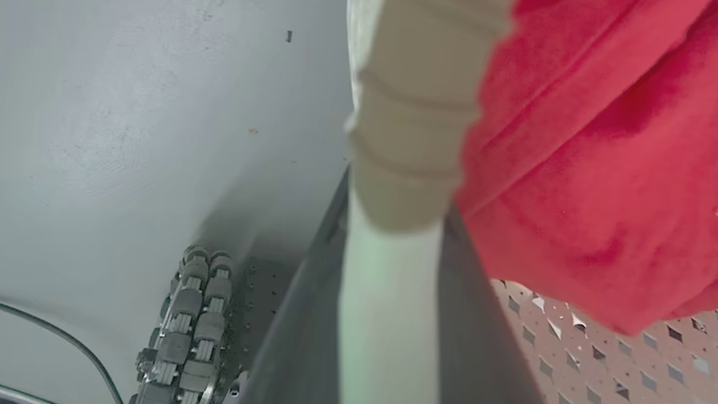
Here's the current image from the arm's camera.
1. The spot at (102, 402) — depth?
58.0 centimeters
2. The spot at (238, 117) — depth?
45.1 centimeters
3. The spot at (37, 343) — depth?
53.5 centimeters
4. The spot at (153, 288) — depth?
52.5 centimeters
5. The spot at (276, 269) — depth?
52.5 centimeters
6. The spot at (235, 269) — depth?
51.6 centimeters
